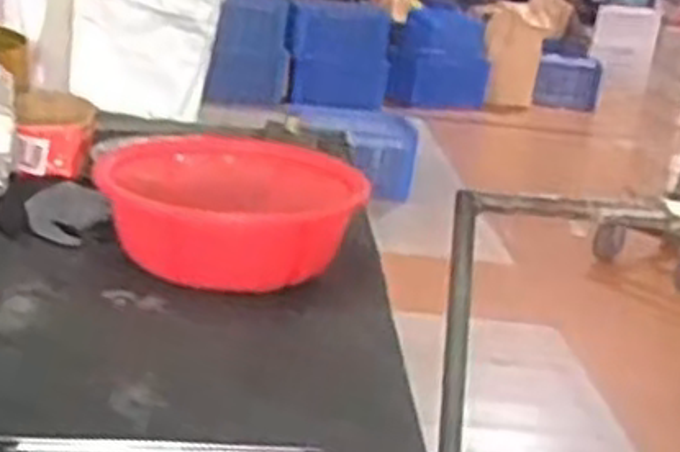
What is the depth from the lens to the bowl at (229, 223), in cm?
106.3
